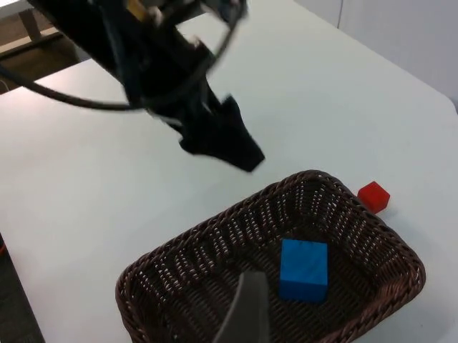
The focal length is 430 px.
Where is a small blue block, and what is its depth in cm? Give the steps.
Pixel: (304, 259)
Endpoints: (302, 300), (306, 241)
Span in pixels = √((306 − 302)² + (300 − 241)²) = 59 px
True span ≈ 6.7 cm
Depth = focal length × true span / span in pixels = 430 × 6.7 / 59 = 48.8 cm
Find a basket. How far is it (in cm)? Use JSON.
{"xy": [175, 293], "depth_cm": 51.0}
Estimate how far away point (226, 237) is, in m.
0.518
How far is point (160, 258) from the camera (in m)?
0.480
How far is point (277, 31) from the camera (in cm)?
87.2
